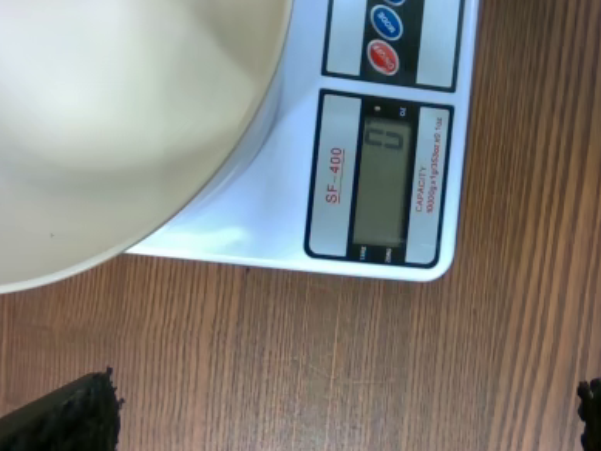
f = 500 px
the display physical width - 0.02 m
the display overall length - 0.05 m
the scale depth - 0.20 m
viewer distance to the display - 0.20 m
